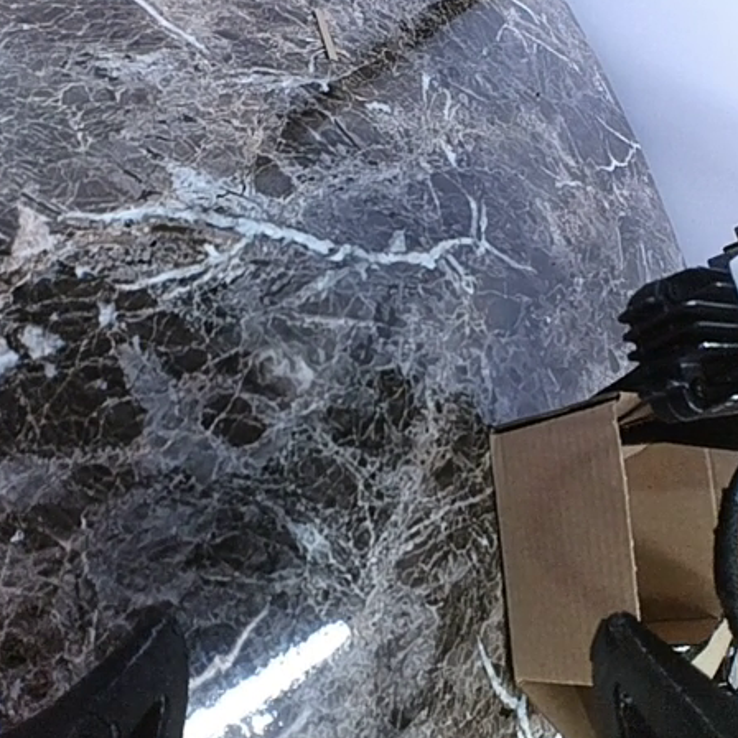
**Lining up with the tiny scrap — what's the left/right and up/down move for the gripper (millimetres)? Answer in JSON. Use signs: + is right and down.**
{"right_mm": -31, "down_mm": -133}

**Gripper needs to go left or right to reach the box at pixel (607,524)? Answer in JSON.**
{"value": "right"}

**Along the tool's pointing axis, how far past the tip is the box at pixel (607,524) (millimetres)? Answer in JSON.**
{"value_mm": 85}

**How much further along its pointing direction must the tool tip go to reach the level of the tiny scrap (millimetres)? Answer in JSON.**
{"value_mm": 204}

